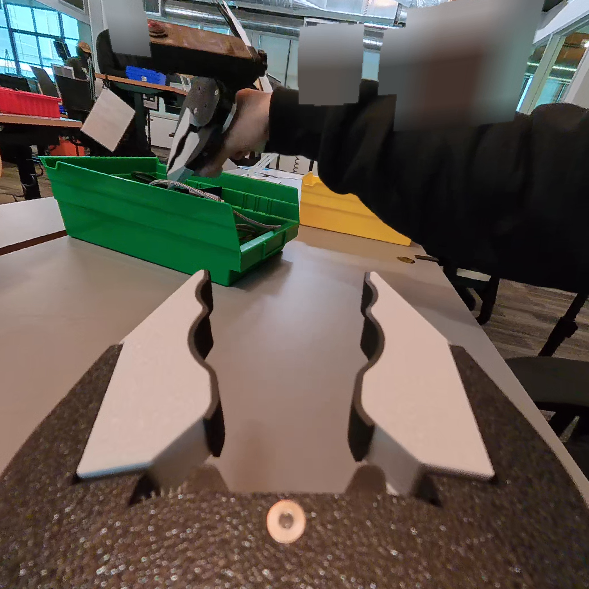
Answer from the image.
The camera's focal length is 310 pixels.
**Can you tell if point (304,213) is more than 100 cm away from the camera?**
No

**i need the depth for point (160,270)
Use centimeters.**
40.0 cm

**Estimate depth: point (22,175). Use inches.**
77.2 in

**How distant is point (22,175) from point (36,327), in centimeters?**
238.1 cm

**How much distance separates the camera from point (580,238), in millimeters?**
274 mm

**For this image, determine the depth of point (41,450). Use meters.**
0.062 m

